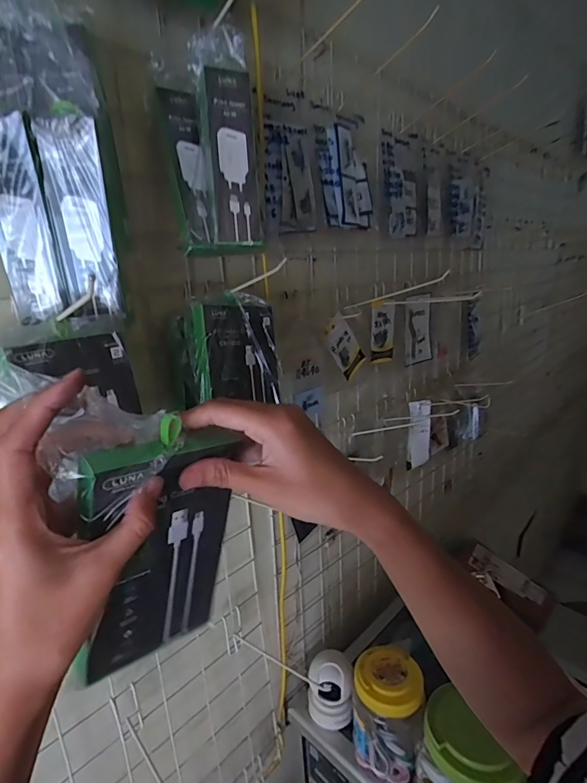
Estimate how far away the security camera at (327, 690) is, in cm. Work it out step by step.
Endpoints: (331, 649), (331, 731)
Physical size ≈ 13.4 cm
Size in the image = 731 − 649 = 82 px
Focal length ≈ 420 px
Distance from the camera = focal length × physical size ÷ size in the image = 420 × 13.4 ÷ 82 = 68.6 cm
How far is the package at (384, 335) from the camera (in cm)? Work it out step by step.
Endpoints: (383, 301), (381, 362)
Physical size ≈ 11.6 cm
Size in the image = √((383 − 381)² + (362 − 301)²) = 61 px
Distance from the camera = focal length × physical size ÷ size in the image = 420 × 11.6 ÷ 61 = 79.9 cm
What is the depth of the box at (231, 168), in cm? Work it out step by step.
Endpoints: (222, 68), (238, 248)
Physical size ≈ 17.5 cm
Size in the image = √((238 − 222)² + (248 − 68)²) = 181 px
Distance from the camera = focal length × physical size ÷ size in the image = 420 × 17.5 ÷ 181 = 40.6 cm
